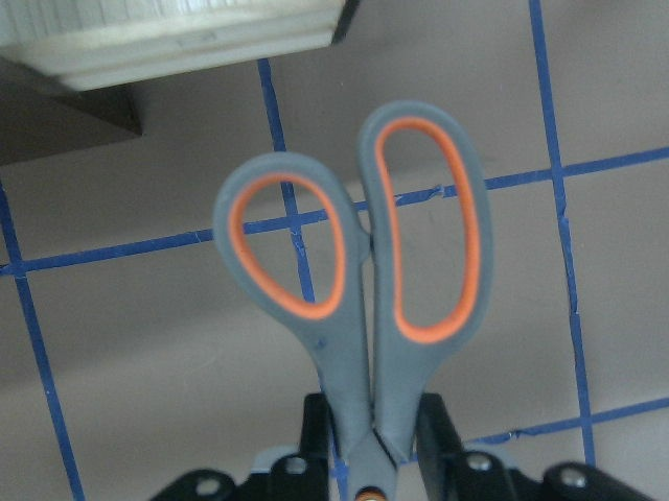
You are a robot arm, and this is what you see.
What is the depth value of the point at (310, 269)? Use metres. Digits only. 0.433
Let me know how far beyond the point at (270, 457) the point at (35, 163) sits along the viewing direction. Use metres. Digits only. 0.281
Please determine how far apart the point at (270, 457) and the point at (35, 163) are. Use metres. Digits only. 0.389
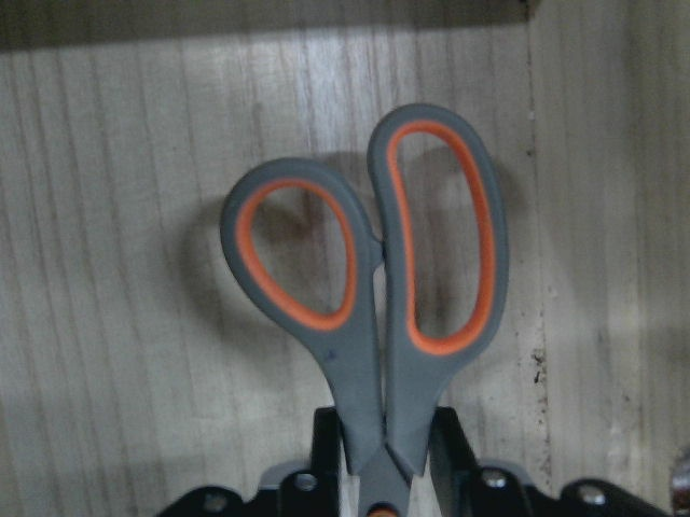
What is the depth value of the point at (298, 159)? Use metres. Digits only. 0.143
Please determine how far apart the point at (298, 159) and the point at (72, 129) are. Use metres. Digits only. 0.073
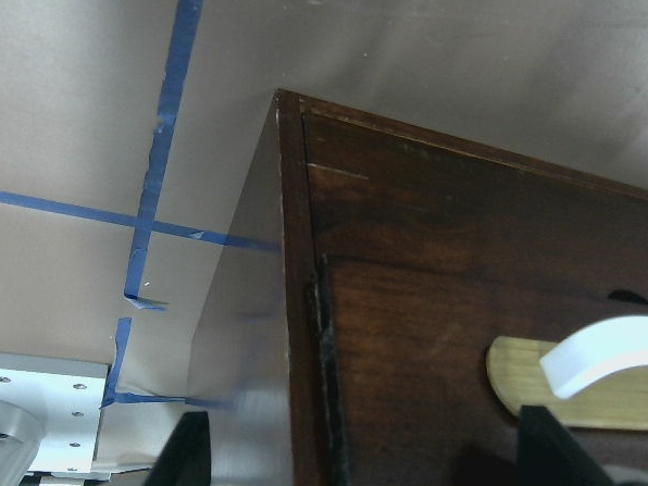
What is the depth value of the point at (207, 5)? Use metres. Digits only. 0.221
Please determine how far apart the point at (571, 276) and the point at (400, 213) are. Use metres. Digits only. 0.083
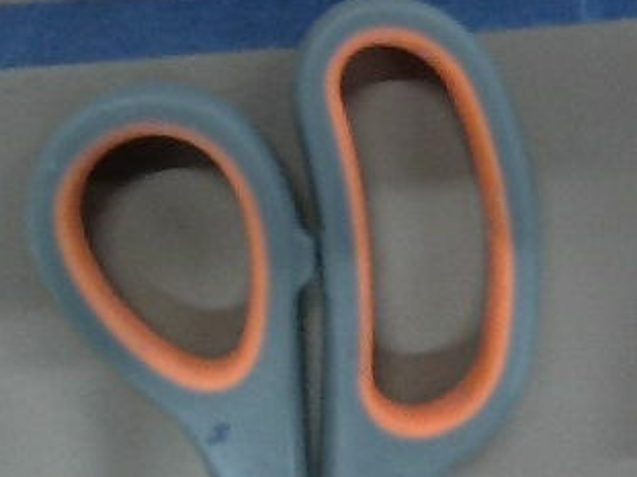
What is the depth value of the point at (482, 119)? Use metres. Digits only. 0.152
Please determine how far apart the point at (392, 220) and the point at (3, 199) are. Use metres. Digits only. 0.063
